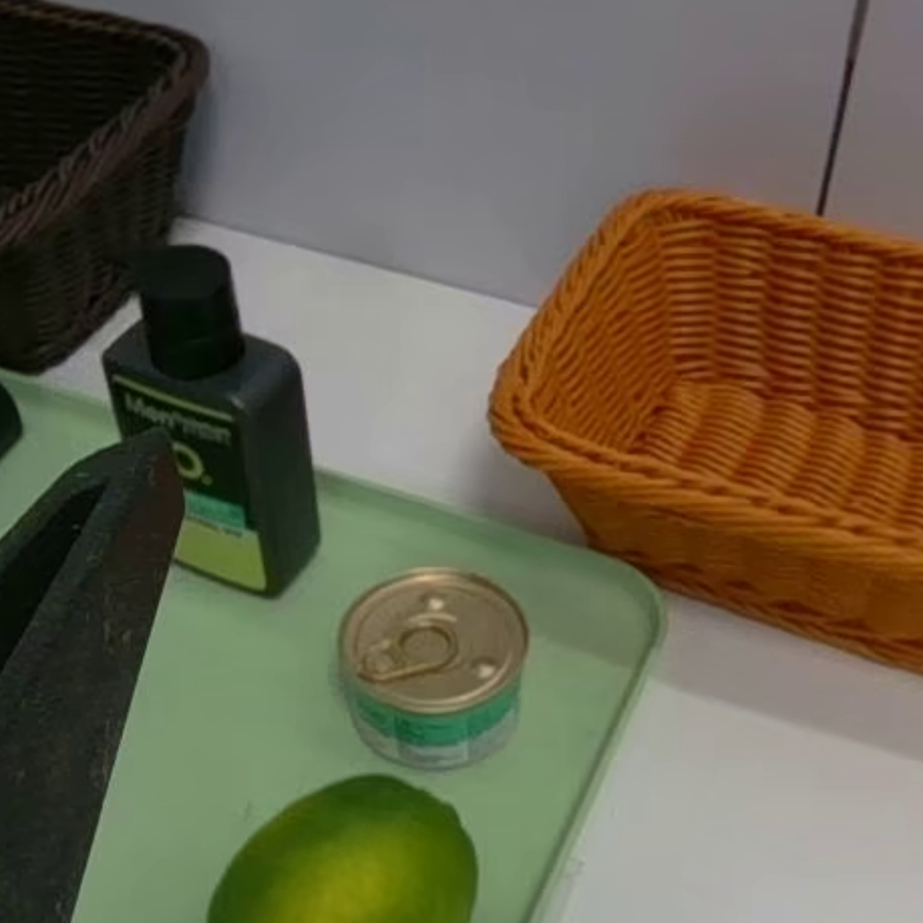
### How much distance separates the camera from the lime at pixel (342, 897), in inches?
The camera is 13.9 inches from the lime at pixel (342, 897).

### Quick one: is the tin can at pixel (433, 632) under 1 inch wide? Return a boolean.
false

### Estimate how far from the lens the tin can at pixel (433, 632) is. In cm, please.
Maybe 45.6 centimeters.

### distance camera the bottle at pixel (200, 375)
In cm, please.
Depth: 43.3 centimeters.

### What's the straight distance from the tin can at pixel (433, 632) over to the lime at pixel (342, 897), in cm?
It comes to 12.3 centimeters.

